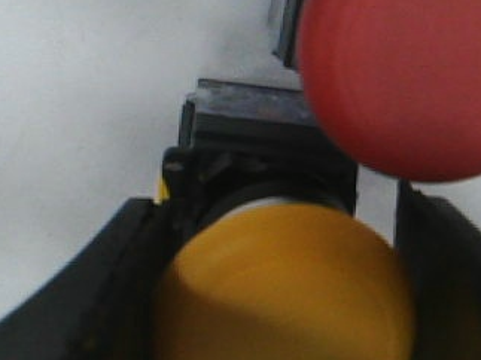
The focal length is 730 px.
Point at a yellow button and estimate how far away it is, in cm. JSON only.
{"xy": [285, 320], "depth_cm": 10.4}
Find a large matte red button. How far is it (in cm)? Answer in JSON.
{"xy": [444, 31], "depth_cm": 9.4}
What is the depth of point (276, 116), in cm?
14.4
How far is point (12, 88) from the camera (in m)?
0.166
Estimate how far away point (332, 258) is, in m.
0.104
